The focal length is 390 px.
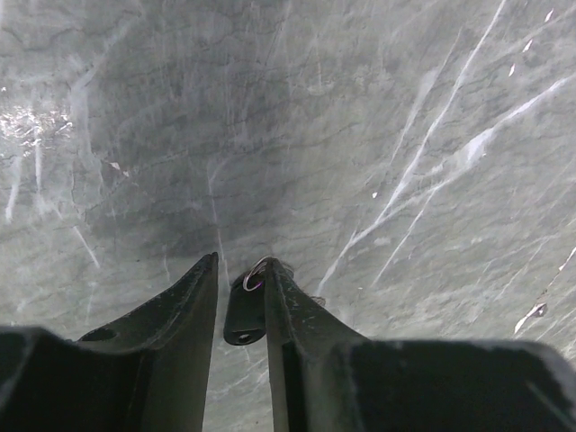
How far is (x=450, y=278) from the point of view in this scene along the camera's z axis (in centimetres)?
22.4

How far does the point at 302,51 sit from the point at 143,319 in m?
0.089

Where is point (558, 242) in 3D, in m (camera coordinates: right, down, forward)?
(0.158, 0.016, 0.240)

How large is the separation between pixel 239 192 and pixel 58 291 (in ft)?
0.258

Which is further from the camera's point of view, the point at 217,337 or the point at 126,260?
the point at 217,337

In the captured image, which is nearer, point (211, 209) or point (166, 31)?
point (166, 31)

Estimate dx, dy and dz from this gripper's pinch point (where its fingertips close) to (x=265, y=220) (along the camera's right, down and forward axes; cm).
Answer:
(0.9, -1.7, 0.6)

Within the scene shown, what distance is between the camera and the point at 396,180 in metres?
0.165

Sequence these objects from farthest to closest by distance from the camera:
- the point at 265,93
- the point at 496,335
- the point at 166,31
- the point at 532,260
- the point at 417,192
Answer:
the point at 496,335 > the point at 532,260 > the point at 417,192 > the point at 265,93 > the point at 166,31

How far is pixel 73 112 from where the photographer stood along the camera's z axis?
0.106 metres

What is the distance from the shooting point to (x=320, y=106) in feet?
0.437

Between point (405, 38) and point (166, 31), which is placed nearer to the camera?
point (166, 31)

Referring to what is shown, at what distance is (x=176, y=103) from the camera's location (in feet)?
0.378

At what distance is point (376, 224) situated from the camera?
6.99 inches

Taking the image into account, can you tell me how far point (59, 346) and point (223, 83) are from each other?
96 millimetres

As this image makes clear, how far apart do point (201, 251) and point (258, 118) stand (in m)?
0.058

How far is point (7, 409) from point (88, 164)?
0.101 m

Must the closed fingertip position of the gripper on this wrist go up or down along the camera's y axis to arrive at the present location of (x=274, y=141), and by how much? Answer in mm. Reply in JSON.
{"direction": "up", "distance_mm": 44}

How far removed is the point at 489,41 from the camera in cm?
14.1

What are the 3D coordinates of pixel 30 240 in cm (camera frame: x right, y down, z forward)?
(-8.8, 0.8, 12.5)

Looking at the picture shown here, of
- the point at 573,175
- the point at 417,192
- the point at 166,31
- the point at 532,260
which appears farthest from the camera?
the point at 532,260

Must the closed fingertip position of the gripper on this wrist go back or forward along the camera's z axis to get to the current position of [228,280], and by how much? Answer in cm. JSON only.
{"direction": "forward", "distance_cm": 1.9}

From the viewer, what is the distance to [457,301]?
9.55 inches

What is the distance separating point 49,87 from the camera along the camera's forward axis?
10.1cm

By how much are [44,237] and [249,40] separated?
0.093 meters

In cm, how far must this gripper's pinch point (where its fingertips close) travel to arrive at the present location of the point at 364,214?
5.9

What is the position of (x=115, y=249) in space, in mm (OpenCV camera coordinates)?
(-64, 12, 138)
